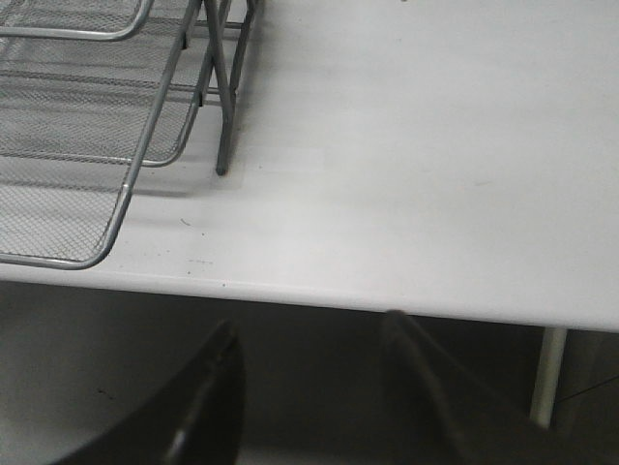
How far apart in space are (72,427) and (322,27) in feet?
3.29

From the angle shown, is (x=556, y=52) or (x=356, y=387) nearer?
(x=556, y=52)

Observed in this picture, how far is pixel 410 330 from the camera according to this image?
102mm

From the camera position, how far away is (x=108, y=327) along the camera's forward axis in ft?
3.54

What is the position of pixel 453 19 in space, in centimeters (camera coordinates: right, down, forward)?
(17.1, -23.4, 55.9)

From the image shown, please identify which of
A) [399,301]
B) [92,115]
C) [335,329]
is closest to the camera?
[399,301]

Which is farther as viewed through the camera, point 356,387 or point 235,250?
point 356,387

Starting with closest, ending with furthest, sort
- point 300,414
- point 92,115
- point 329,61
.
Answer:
point 92,115 → point 329,61 → point 300,414

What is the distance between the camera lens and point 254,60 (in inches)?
20.80

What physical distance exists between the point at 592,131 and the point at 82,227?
0.49 meters

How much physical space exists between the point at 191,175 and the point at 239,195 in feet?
0.17

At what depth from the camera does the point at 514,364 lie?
1013mm

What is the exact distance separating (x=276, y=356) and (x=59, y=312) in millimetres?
486

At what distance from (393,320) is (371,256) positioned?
30.3 centimetres

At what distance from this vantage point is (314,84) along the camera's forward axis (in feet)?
1.68

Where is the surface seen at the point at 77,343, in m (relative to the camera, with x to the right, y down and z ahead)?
(-0.540, 0.288, 1.135)

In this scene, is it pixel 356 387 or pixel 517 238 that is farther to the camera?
pixel 356 387

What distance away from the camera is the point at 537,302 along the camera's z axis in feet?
1.27

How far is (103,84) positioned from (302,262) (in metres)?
0.29

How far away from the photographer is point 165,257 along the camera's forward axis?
40.9 cm

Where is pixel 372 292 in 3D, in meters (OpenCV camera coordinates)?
(0.055, 0.058, 0.392)

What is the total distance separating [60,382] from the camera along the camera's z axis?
110.0cm

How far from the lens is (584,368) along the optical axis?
2.667 feet
